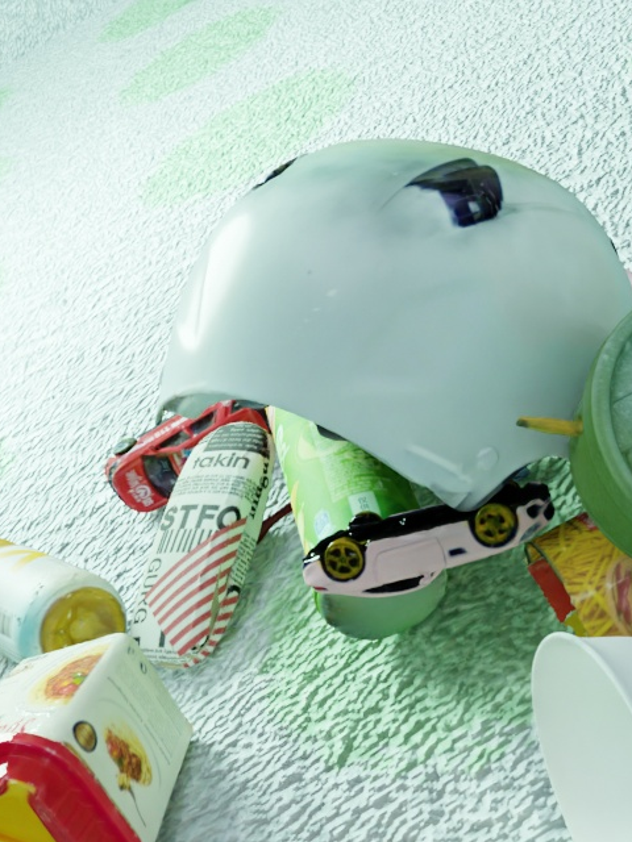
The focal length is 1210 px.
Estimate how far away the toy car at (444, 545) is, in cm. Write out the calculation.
Edges: (302, 569), (555, 515)
Real size ≈ 12.0 cm
Apparent size = √((555 - 302)² + (569 - 515)²) = 259 px
Depth = focal length · real size / apparent size = 1210 · 12.0 / 259 = 56.1 cm
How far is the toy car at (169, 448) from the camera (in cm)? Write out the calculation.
Edges: (121, 501), (257, 404)
Real size ≈ 11.5 cm
Apparent size = √((257 - 121)² + (501 - 404)²) = 167 px
Depth = focal length · real size / apparent size = 1210 · 11.5 / 167 = 83.3 cm
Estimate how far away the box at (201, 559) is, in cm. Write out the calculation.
Edges: (246, 422), (164, 666)
Real size ≈ 15.6 cm
Apparent size = √((246 - 164)² + (666 - 422)²) = 257 px
Depth = focal length · real size / apparent size = 1210 · 15.6 / 257 = 73.4 cm
